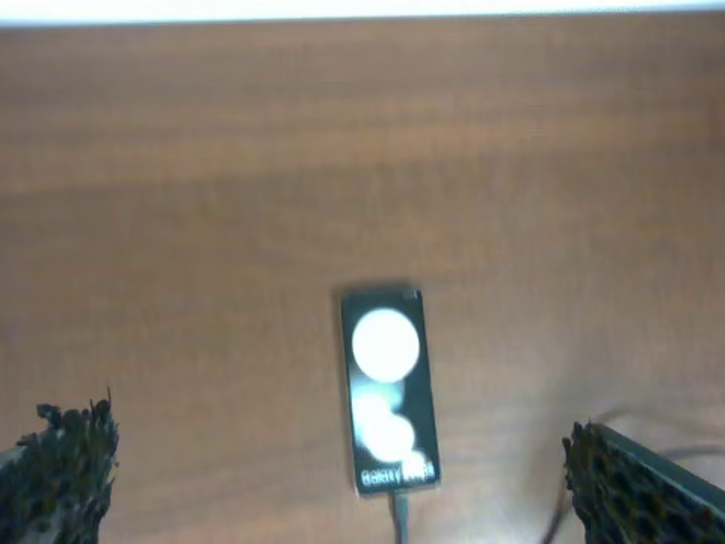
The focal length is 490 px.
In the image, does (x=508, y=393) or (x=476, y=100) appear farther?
(x=476, y=100)

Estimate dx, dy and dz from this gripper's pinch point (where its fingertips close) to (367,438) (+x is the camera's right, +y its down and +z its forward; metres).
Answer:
(0.007, 0.100, 0.298)

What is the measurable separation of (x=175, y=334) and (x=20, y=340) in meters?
0.115

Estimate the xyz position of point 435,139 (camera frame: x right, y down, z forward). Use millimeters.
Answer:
(68, -123, 458)

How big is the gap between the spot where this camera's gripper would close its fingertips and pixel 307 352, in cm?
31.3

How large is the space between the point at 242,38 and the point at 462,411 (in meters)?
0.384

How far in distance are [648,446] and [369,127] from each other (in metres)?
0.382

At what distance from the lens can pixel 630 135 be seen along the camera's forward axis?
496mm

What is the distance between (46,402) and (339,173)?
297mm

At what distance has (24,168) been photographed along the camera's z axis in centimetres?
39.0

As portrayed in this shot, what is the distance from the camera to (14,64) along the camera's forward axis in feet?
1.319

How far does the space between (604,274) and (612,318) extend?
41 millimetres

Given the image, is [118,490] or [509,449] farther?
[509,449]

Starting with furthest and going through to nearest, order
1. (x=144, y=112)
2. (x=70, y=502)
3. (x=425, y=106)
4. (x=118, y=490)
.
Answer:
1. (x=425, y=106)
2. (x=144, y=112)
3. (x=118, y=490)
4. (x=70, y=502)

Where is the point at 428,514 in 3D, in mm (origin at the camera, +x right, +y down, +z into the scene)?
(53, 197, 398)

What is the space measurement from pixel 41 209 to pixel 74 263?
53 mm

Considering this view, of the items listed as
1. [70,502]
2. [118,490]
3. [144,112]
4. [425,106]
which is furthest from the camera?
[425,106]

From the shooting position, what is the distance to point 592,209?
0.474 meters

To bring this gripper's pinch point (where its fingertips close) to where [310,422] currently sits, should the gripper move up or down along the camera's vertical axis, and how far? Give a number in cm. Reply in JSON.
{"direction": "down", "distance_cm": 8.7}

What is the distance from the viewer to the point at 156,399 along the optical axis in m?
0.377

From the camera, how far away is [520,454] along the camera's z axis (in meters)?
0.420

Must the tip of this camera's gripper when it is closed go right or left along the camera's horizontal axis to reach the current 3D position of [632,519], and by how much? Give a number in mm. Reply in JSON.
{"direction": "right", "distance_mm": 47}

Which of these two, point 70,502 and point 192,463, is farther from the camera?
point 192,463

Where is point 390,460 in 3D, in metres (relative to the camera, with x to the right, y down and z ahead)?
(0.022, 0.151, 0.393)

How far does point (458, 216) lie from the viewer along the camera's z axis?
448 mm

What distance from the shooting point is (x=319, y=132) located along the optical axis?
439 millimetres

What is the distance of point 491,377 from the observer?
42.7cm
